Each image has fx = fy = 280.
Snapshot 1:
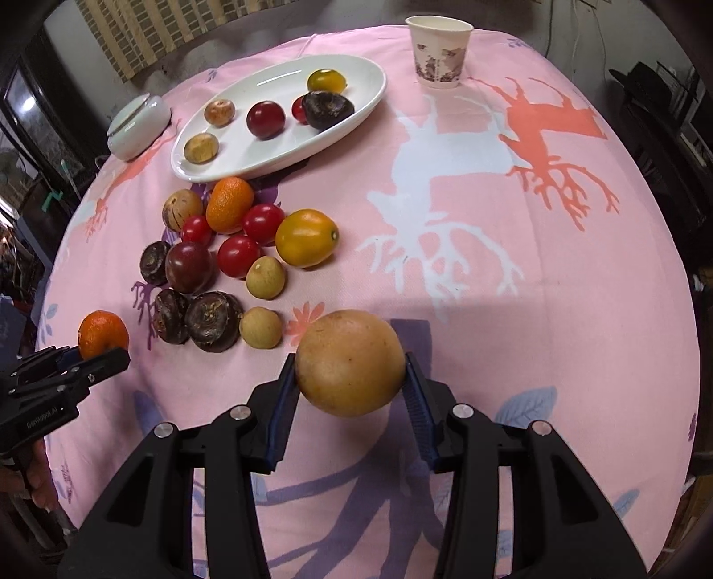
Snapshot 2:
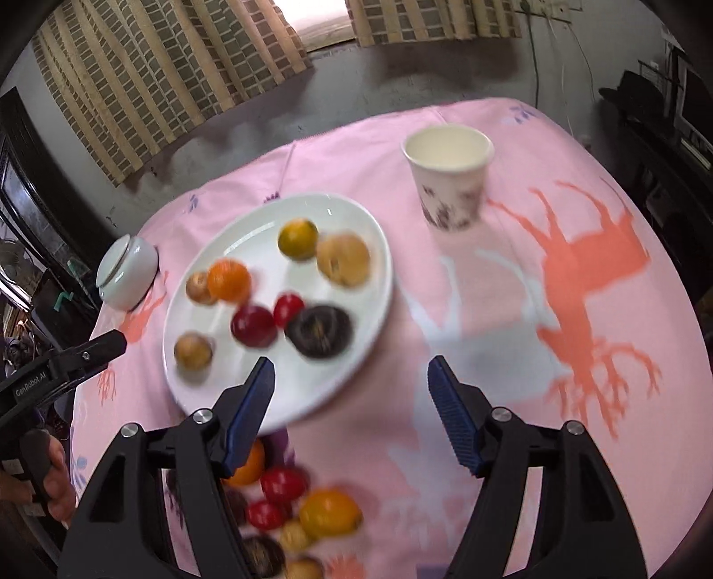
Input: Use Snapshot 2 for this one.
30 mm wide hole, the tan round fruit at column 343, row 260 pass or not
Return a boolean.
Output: false
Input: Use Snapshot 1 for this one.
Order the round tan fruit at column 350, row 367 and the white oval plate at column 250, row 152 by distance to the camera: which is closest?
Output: the round tan fruit
